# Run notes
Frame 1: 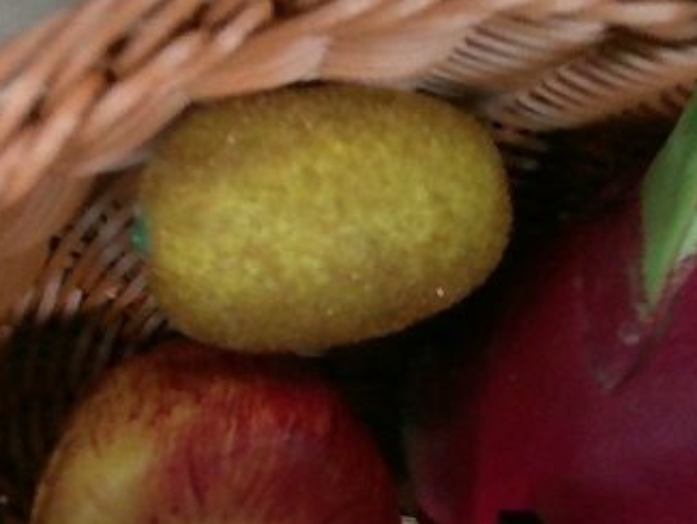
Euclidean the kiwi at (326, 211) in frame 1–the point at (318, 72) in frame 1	0.9 inches
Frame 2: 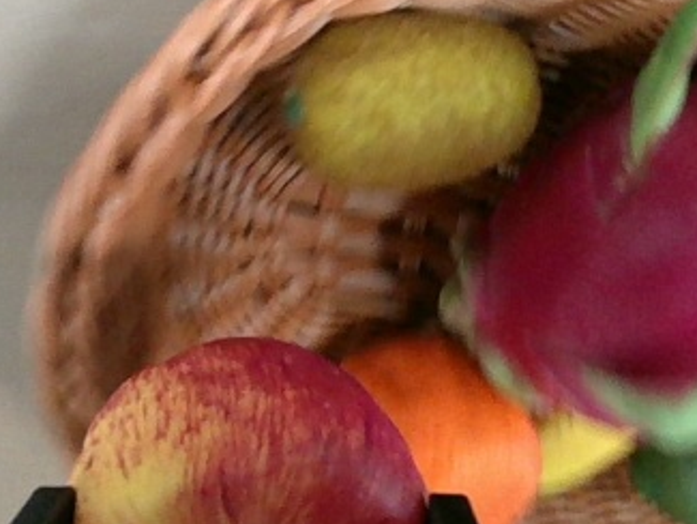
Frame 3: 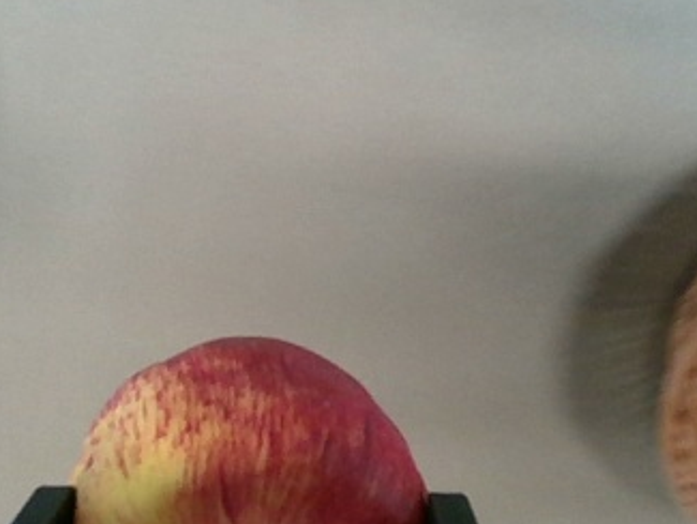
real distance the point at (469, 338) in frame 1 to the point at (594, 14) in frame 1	2.7 inches
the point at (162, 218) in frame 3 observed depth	16.5 inches
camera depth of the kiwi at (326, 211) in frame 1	5.1 inches
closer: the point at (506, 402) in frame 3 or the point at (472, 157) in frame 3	the point at (472, 157) in frame 3
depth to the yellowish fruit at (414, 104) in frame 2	7.9 inches
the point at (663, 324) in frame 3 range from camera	18.6 inches
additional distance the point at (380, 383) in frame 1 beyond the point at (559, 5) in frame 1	2.5 inches
